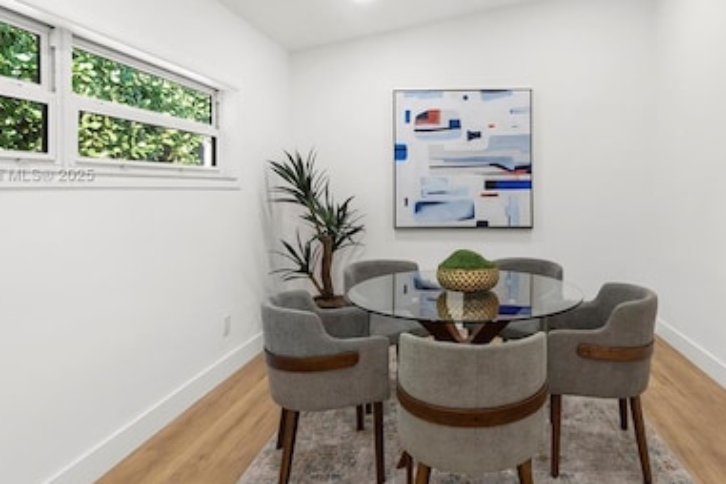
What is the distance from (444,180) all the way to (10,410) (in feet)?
10.8

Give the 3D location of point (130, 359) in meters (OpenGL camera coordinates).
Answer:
(-1.12, -0.56, -2.93)

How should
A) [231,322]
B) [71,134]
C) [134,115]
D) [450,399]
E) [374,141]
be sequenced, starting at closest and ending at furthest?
[450,399], [71,134], [134,115], [231,322], [374,141]

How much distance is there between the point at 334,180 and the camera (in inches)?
191

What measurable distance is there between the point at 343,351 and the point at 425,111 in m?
2.89

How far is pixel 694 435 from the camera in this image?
2.57 metres

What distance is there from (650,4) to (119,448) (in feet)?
16.3

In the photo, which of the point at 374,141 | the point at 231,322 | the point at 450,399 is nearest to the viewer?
the point at 450,399

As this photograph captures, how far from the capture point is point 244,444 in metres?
2.93

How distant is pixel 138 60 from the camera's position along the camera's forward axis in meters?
2.98

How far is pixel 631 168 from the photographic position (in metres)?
4.21

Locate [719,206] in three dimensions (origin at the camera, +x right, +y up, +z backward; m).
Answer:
(2.41, 0.22, -3.04)

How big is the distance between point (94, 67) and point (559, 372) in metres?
2.72

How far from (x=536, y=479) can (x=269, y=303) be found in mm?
1432

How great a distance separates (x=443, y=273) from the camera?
2.55m

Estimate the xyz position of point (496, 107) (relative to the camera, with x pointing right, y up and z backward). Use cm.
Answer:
(123, 124, -439)

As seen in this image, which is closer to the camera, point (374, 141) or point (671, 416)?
point (671, 416)

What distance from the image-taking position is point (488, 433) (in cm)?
175

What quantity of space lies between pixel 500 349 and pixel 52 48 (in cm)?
232

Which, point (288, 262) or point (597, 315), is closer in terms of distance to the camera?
point (597, 315)

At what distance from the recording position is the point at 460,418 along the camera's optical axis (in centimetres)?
175

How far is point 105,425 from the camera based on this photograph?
279 centimetres

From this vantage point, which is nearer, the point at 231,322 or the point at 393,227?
the point at 231,322
